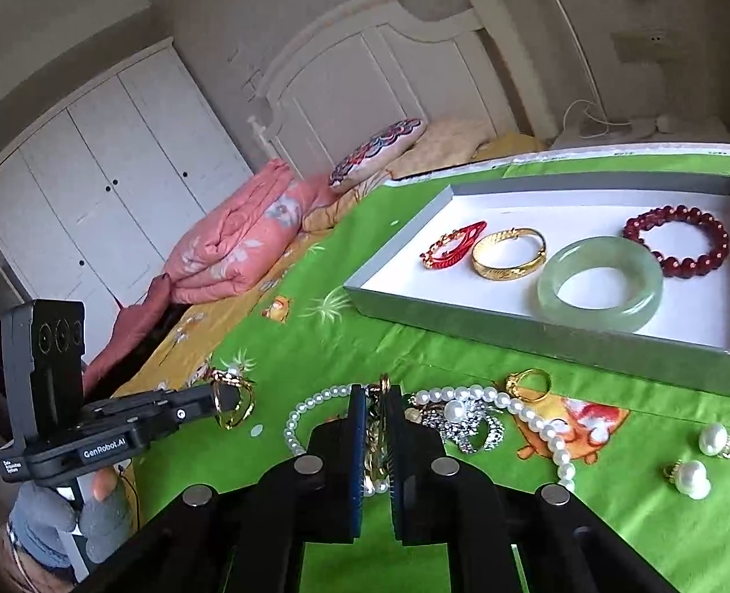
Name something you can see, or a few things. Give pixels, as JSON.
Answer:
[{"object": "gold chain bracelet", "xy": [375, 450]}]

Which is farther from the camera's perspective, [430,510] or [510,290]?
[510,290]

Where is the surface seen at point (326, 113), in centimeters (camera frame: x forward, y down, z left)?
(142.7, -81.6, 17.7)

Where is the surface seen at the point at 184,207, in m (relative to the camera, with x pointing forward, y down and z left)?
(2.037, -0.586, 1.167)

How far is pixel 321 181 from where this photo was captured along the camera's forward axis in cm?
136.9

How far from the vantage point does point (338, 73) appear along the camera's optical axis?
1217 mm

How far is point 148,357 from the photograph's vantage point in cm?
122.4

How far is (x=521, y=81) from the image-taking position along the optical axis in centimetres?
81.1

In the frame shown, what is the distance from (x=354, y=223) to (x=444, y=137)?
66.5cm

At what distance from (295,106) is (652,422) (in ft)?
5.799

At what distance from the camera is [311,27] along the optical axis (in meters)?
1.091

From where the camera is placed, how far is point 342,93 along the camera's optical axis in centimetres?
128.4

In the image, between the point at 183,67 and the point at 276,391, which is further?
the point at 183,67

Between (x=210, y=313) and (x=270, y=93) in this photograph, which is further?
(x=270, y=93)

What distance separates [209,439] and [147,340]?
121.2 centimetres

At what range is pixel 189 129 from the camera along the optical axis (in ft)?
6.455

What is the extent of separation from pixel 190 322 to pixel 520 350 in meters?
1.240

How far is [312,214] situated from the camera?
1.208m
